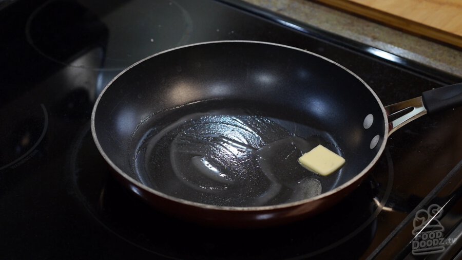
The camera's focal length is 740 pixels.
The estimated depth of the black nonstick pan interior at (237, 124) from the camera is 76.3 cm.
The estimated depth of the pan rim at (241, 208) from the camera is 58.4 cm.
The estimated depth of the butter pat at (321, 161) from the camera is 69.8 cm.
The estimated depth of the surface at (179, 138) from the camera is 74.3 cm.
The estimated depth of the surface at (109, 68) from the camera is 82.8 cm.
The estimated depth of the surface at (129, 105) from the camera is 76.0 cm.
